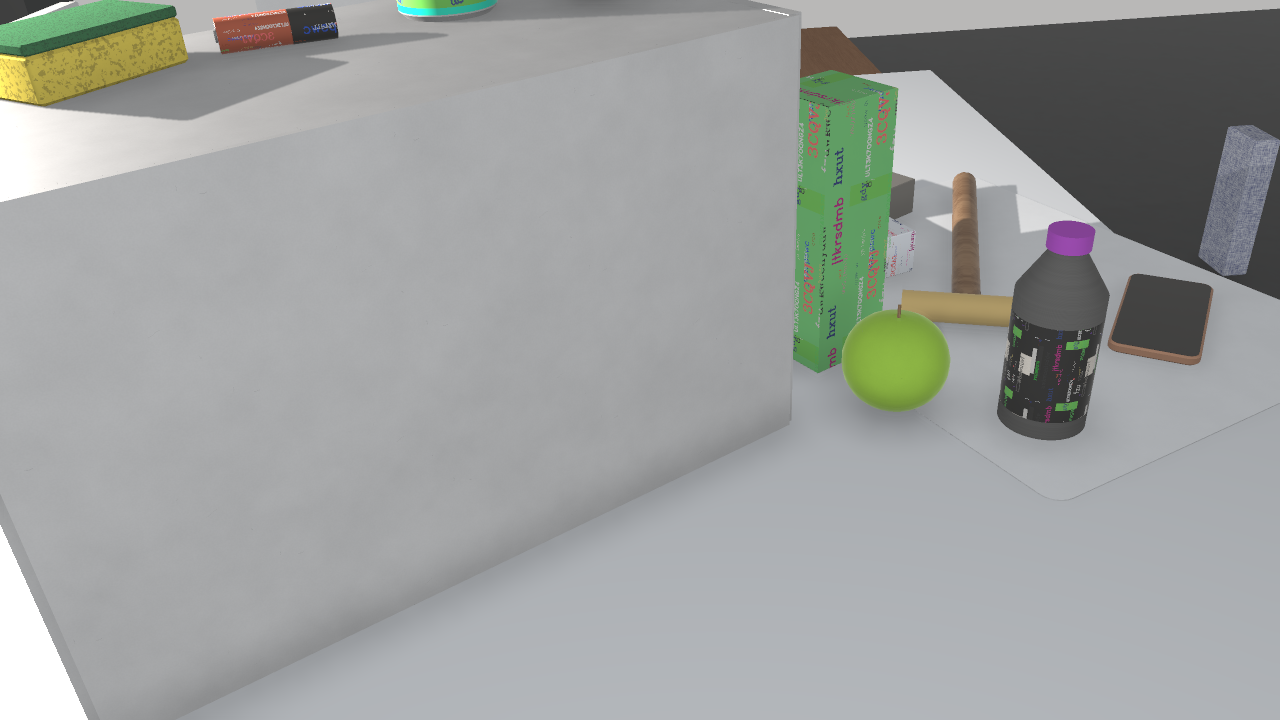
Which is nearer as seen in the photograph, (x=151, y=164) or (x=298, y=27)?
(x=151, y=164)

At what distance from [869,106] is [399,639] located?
49.2 centimetres

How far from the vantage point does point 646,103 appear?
615 millimetres

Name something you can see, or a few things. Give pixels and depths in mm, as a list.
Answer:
- bottle [1054, 338]: 733 mm
- hammer [963, 271]: 960 mm

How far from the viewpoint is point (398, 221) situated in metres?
0.552

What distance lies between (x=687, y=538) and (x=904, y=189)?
0.570 meters

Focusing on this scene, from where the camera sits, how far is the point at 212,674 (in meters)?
0.593

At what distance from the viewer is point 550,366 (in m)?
0.650

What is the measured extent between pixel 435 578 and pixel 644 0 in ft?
1.319

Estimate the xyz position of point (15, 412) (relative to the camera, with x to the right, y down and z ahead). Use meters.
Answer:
(-0.280, 0.024, 0.478)

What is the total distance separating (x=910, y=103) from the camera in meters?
1.474

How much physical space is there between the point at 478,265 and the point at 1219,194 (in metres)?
2.875

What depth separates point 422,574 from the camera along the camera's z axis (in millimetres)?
654

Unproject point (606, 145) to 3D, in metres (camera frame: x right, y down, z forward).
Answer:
(-0.019, -0.123, 0.610)

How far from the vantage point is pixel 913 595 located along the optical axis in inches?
25.40

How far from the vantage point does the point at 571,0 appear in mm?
728

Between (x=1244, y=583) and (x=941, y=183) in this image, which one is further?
(x=941, y=183)

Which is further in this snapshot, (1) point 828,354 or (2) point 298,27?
(1) point 828,354
